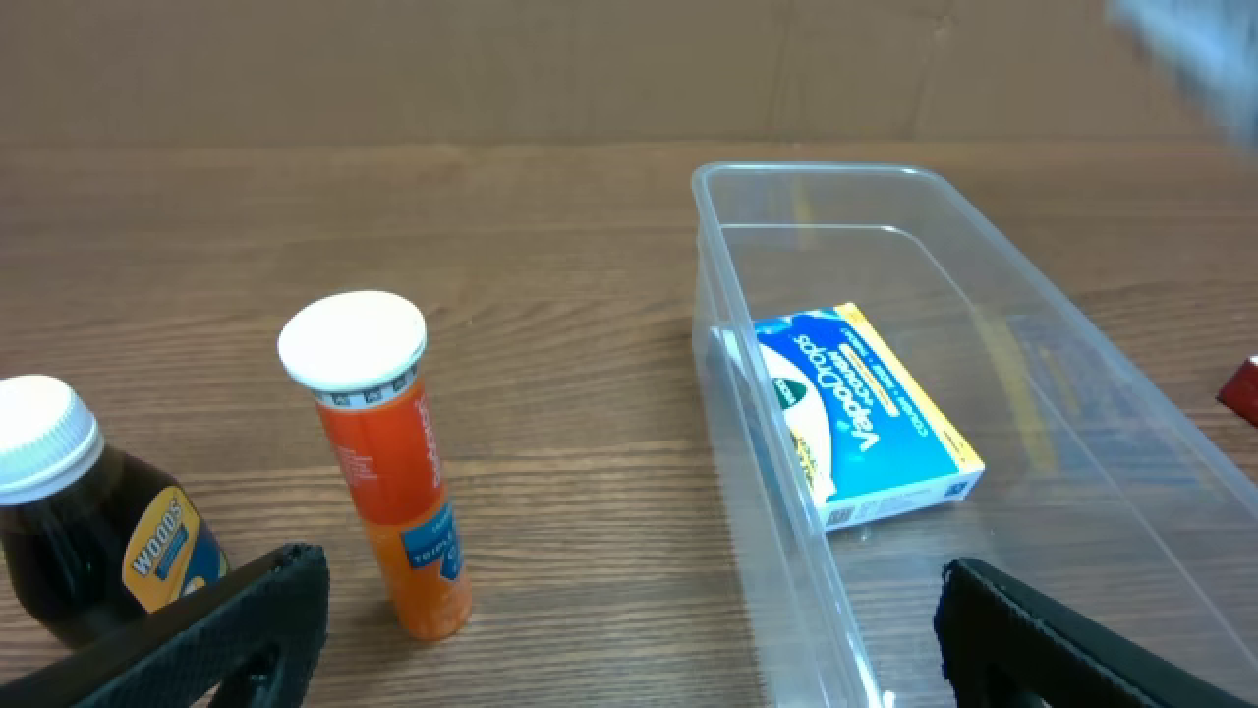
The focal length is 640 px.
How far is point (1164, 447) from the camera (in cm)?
21.6
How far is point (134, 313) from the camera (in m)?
0.370
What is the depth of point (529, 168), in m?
0.536
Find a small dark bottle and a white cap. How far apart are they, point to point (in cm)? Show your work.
Small dark bottle: pixel (111, 547), depth: about 17.9 cm
White cap: pixel (50, 433), depth: about 16.0 cm
Difference in the image plane: about 3.5 cm
Depth difference = 17.9 - 16.0 = 1.9 cm
Straight-line distance = sqrt(difference in the image plane^2 + depth difference^2) = sqrt(3.5^2 + 1.9^2) = 4.0 cm
